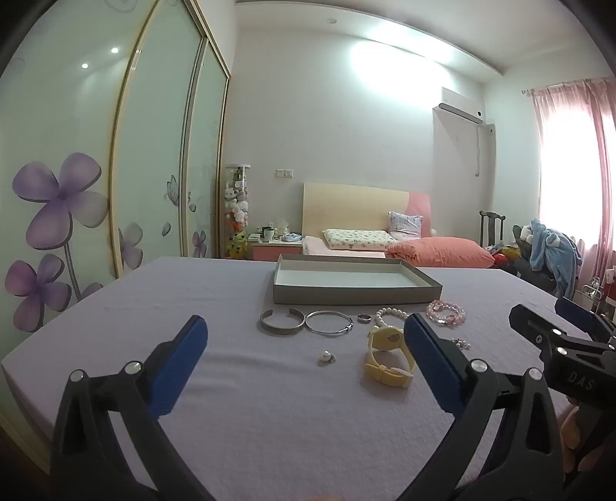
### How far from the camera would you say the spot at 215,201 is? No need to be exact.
Roughly 2.2 m.

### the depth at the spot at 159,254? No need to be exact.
Roughly 1.2 m.

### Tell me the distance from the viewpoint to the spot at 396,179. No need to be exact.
Roughly 2.5 m.

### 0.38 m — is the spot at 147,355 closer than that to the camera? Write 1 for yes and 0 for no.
1

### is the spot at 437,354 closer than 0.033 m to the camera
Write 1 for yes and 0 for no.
0

